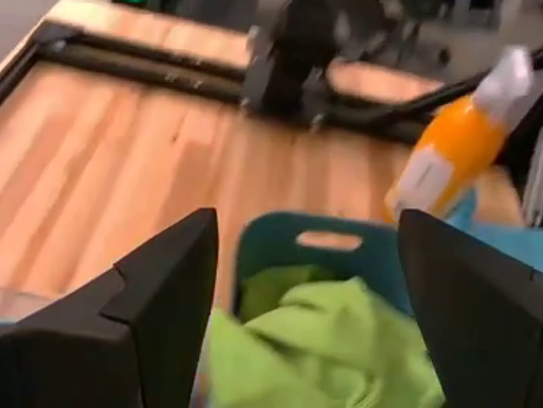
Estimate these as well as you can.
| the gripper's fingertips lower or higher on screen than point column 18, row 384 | higher |
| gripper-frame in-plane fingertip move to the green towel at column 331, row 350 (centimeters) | 3.3 right; 19.9 down |
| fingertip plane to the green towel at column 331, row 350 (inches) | 6.9 |
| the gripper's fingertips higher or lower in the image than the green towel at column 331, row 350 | higher |
